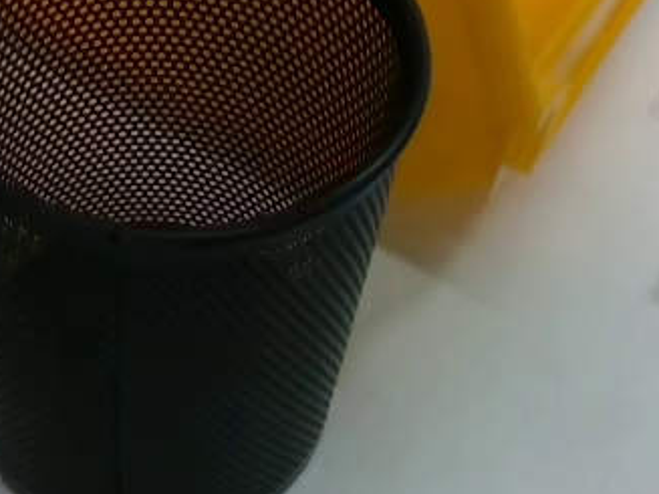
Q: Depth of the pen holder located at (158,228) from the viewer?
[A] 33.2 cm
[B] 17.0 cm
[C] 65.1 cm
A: B
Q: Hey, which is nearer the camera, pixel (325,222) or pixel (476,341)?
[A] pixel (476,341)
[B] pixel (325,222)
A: B
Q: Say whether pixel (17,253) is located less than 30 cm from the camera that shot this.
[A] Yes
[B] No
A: A
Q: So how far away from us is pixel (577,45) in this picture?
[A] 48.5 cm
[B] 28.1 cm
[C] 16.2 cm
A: B
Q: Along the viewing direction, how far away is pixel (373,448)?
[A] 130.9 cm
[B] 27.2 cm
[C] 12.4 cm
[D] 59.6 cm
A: B
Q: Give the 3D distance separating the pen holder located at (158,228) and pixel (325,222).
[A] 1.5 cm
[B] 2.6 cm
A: B
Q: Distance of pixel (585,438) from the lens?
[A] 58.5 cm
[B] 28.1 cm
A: B
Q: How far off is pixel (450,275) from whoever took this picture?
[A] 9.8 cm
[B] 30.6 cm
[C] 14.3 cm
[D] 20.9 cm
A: B
